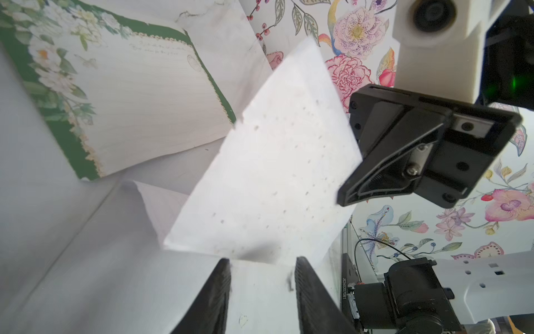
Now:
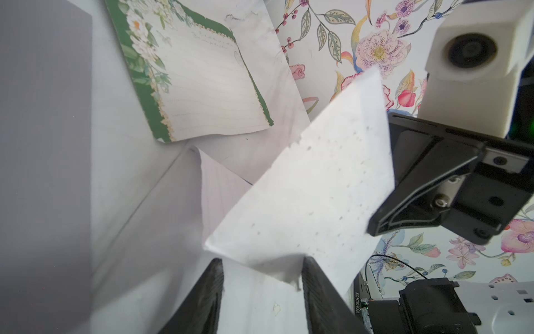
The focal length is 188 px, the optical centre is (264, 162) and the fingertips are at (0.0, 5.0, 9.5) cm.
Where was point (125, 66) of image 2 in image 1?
[33, 105]
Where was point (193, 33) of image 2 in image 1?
[131, 45]
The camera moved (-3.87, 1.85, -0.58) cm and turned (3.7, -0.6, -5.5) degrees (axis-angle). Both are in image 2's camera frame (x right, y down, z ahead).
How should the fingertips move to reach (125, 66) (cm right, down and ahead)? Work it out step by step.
Match in image 1: (33, 105)
Lens distortion: small
Corrected for the turn = (33, 105) rotated by (-3.7, 0.6, 5.5) degrees = (48, 98)
Disparity in x = 48 − 125 = -77 px
Pixels from centre = 48 − 264 = -216 px
Depth = (focal length × move right − pixels from centre × move ahead) ÷ disparity = (188 × (-3.87) − (-216) × (-0.58)) ÷ (-77) = (-727.56 − 125.28) ÷ (-77) = -852.84 ÷ (-77) = 11.1 cm
Right of the camera ≈ -8.3 cm
Down from the camera ≈ -5.3 cm
From the fingertips = (right, down, depth) − fingertips = (-8.3, -5.3, 11.1) − (0.0, 5.0, 9.5) = (-8.3, -10.3, 1.6) cm
If I closed now, would that point be between the fingertips? no
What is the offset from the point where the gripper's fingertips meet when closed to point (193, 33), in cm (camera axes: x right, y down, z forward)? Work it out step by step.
Match in image 1: (131, 45)
Lens distortion: small
Corrected for the turn = (131, 45) rotated by (-3.7, 0.6, 5.5) degrees = (150, 51)
Disparity in x = 150 − 193 = -43 px
Pixels from centre = 150 − 264 = -114 px
Depth = (focal length × move right − pixels from centre × move ahead) ÷ disparity = (188 × (-3.87) − (-114) × (-0.58)) ÷ (-43) = (-727.56 − 66.12) ÷ (-43) = -793.68 ÷ (-43) = 18.5 cm
Right of the camera ≈ -7.1 cm
Down from the camera ≈ -11.9 cm
From the fingertips = (right, down, depth) − fingertips = (-7.1, -11.9, 18.5) − (0.0, 5.0, 9.5) = (-7.1, -16.9, 9.0) cm
If I closed now, would that point be between the fingertips? no
